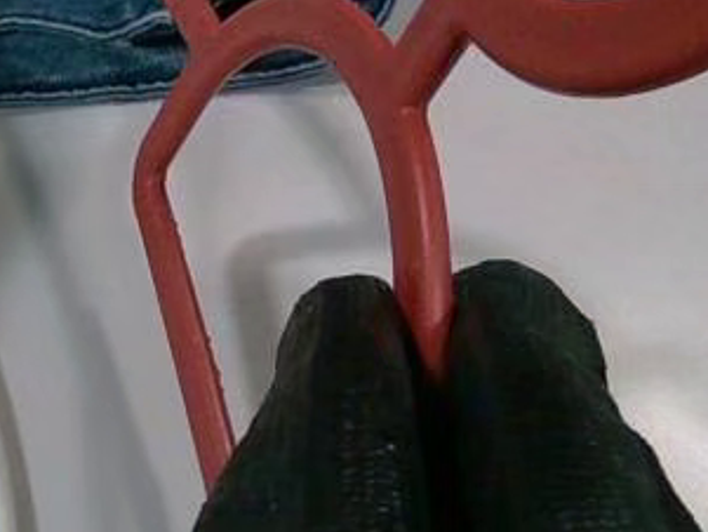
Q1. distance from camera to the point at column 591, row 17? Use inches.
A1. Approximately 2.7 in.

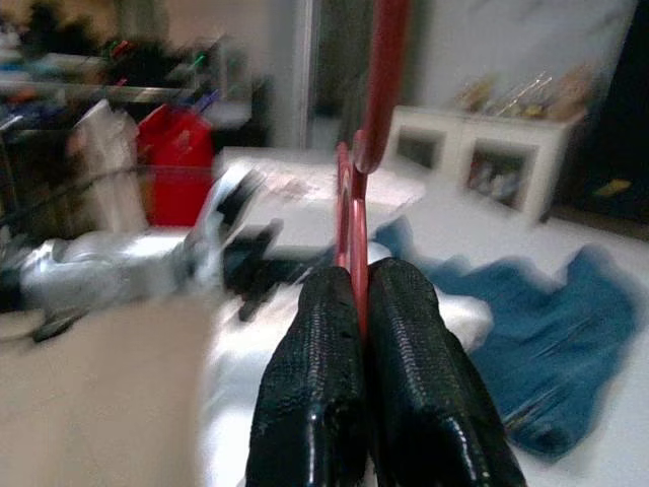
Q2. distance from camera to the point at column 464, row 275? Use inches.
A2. Approximately 23.3 in.

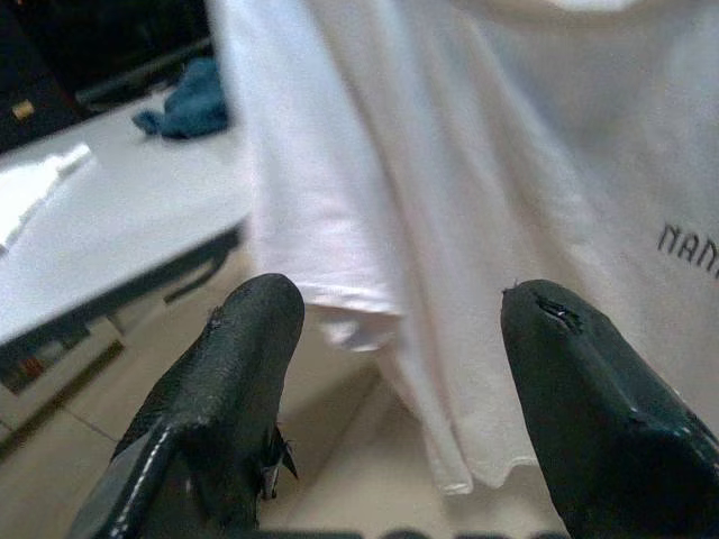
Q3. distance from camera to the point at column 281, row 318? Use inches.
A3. Approximately 3.5 in.

